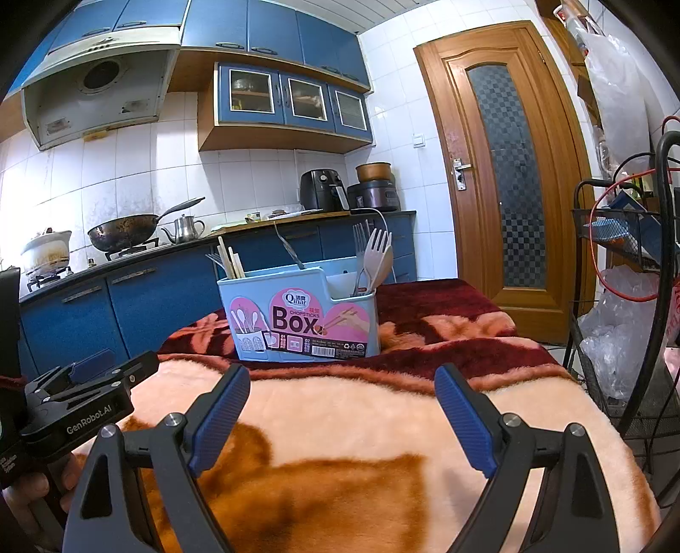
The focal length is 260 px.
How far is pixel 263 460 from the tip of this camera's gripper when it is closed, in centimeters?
10.0

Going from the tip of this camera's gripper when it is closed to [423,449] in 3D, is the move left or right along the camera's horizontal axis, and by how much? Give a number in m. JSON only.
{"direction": "right", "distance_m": 0.053}

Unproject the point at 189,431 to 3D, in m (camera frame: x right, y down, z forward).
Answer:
(-0.047, 0.043, 0.063)

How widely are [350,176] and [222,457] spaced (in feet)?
6.483

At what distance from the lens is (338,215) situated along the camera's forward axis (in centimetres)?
110.6

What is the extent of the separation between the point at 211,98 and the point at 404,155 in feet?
3.930

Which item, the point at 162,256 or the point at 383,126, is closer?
the point at 162,256

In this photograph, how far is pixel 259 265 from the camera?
907 millimetres

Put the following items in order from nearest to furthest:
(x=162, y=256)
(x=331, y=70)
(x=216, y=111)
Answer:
1. (x=162, y=256)
2. (x=216, y=111)
3. (x=331, y=70)

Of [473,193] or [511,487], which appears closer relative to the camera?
[511,487]

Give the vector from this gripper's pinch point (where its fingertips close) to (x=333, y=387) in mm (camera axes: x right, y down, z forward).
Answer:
(-8, 50, 105)

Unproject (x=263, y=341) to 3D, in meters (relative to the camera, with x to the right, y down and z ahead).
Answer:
(-0.093, 0.056, 0.302)

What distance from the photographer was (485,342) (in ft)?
0.824

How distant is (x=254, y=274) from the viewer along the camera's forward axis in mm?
346

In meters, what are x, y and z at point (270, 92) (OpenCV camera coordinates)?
(-0.367, -1.052, 1.013)

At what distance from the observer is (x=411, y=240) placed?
1.589 metres

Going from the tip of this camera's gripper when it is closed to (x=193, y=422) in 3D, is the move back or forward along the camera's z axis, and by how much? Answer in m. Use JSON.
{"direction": "back", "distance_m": 0.062}

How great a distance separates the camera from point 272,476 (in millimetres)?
137

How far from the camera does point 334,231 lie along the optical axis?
114.7 cm

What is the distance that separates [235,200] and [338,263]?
1225 mm

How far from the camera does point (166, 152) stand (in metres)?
0.974

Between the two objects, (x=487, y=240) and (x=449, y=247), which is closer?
(x=487, y=240)

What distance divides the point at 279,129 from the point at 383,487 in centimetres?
143.1

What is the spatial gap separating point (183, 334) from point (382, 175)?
1419 millimetres

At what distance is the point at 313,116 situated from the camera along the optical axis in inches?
47.92

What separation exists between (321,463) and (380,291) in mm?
421

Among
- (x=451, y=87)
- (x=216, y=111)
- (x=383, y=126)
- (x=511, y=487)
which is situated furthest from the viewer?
(x=383, y=126)
